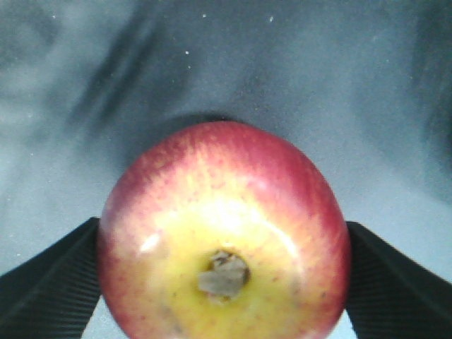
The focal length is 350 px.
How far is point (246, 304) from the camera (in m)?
0.093
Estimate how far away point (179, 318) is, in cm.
9.2
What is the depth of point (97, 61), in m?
0.140
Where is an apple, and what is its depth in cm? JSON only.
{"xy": [223, 240], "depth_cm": 8.8}
